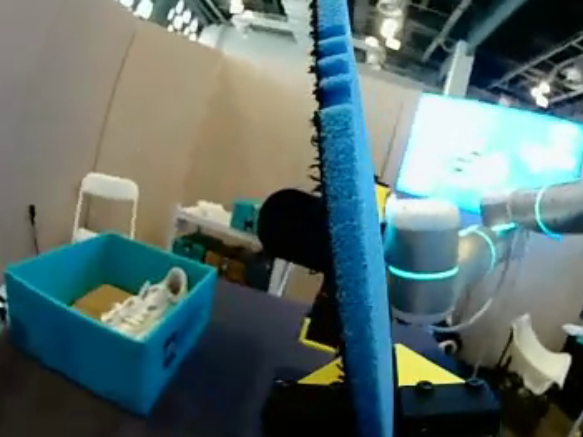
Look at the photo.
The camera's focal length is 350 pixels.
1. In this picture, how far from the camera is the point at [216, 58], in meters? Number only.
2.63
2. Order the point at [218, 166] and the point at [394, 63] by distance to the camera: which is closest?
point at [218, 166]
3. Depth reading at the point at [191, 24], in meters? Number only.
7.10
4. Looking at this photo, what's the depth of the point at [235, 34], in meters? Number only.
7.57
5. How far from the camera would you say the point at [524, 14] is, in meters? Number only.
4.27
